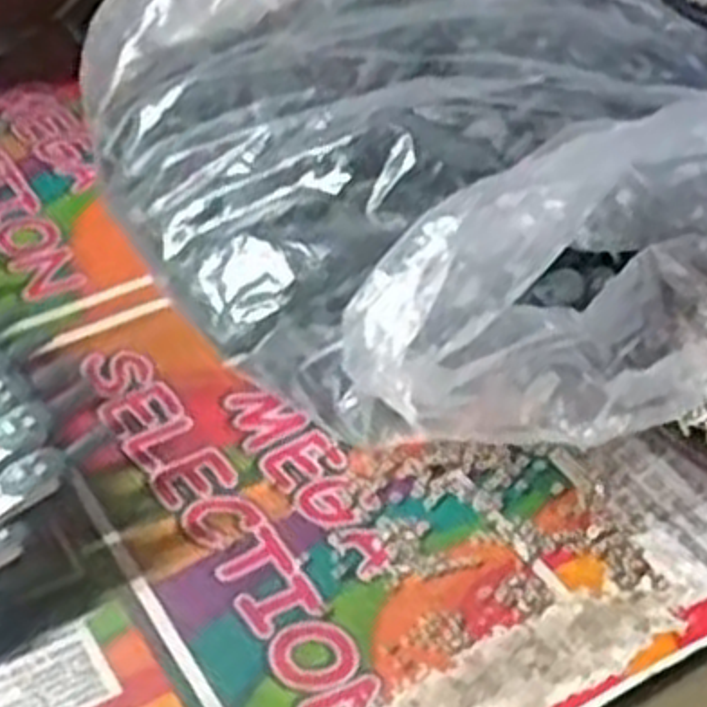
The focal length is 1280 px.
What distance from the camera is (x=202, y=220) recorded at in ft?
1.55

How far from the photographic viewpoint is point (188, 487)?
0.41m

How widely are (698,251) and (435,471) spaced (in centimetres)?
12.8

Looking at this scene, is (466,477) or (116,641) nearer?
(116,641)

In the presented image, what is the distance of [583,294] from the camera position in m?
0.47

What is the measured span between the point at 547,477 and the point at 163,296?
0.16m

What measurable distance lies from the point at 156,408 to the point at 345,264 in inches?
3.20

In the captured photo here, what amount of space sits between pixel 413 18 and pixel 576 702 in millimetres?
277

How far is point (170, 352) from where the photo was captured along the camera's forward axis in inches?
18.03

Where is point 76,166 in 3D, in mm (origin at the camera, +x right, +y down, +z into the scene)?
(-112, -75, 545)

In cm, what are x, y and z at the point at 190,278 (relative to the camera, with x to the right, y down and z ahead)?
(-5.7, -2.6, 46.2)

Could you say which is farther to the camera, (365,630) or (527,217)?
(527,217)

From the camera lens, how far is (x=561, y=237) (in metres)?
0.40

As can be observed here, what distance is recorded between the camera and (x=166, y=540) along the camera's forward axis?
397 millimetres

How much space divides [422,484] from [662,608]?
0.285ft

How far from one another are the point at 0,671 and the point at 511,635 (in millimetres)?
145

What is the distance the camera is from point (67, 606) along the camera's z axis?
376 mm

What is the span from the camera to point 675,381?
1.336 ft

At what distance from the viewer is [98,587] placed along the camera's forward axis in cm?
38.3

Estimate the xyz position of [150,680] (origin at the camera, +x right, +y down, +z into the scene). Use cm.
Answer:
(-5.7, 9.2, 35.8)
